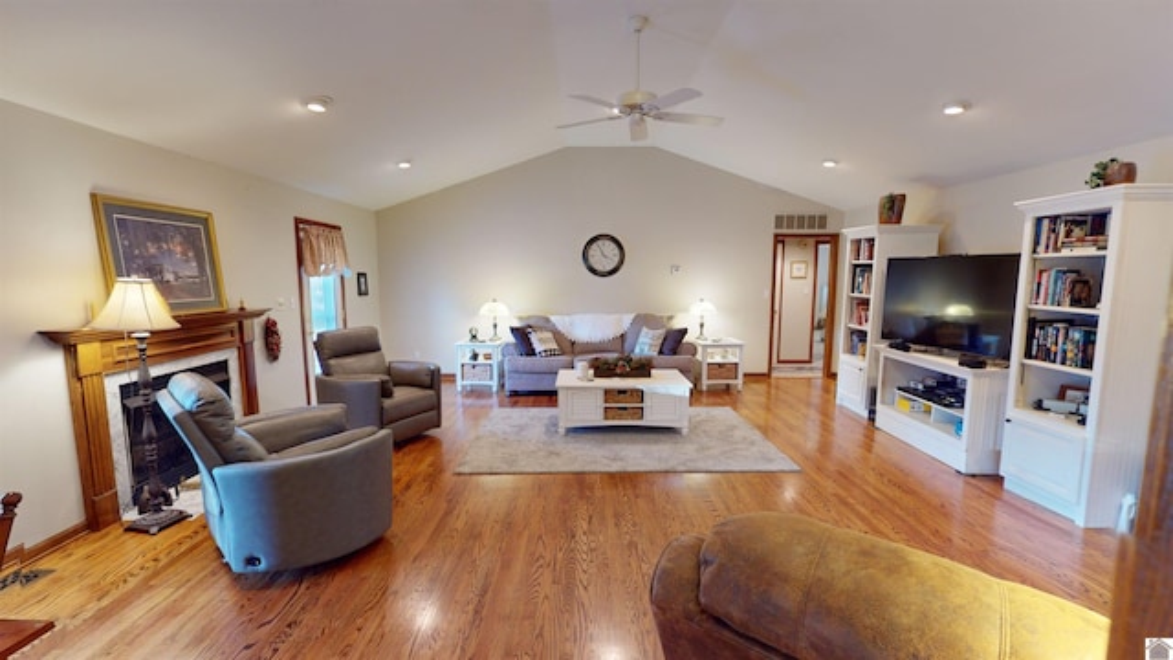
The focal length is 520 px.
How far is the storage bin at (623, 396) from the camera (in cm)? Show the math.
Endpoints: (603, 396), (643, 396)
Real size ≈ 34.4 cm
Size in pixels = 643 − 603 = 40 px
Depth = focal length × real size ÷ size in pixels = 520 × 34.4 ÷ 40 = 447.2 cm
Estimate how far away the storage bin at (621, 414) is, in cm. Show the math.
Endpoints: (603, 413), (643, 413)
Real size ≈ 34.7 cm
Size in pixels = 643 − 603 = 40 px
Depth = focal length × real size ÷ size in pixels = 520 × 34.7 ÷ 40 = 451.1 cm
